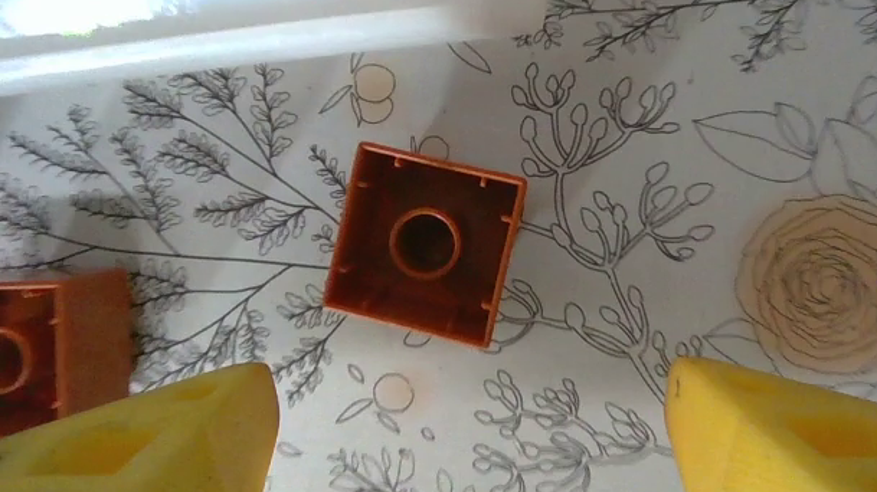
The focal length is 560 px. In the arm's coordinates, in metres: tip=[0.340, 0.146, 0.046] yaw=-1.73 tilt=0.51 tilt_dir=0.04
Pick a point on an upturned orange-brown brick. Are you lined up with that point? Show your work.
Upturned orange-brown brick: pixel (425, 242)
Where the gripper would land: (485, 346)
Error right in the picture: about -0.010 m
Error up in the picture: about 0.024 m
Picture right, in the arm's axes = (cos(yaw), sin(yaw)) = (cos(-1.73), sin(-1.73)) = (-0.159, -0.987)
Picture up, in the arm's axes = (-sin(yaw), cos(yaw)) = (0.987, -0.159)
Move = error right * picture right + error up * picture up = -0.010 * (-0.159, -0.987) + 0.024 * (0.987, -0.159) = (0.025, 0.006) m
New position = tip + move = (0.340, 0.146) + (0.025, 0.006) = (0.365, 0.152) m
Length of the move = sqrt(0.025^2 + 0.006^2) = 0.026 m
Lined up (within 0.02 m)? 0.026 >= 0.02, so no
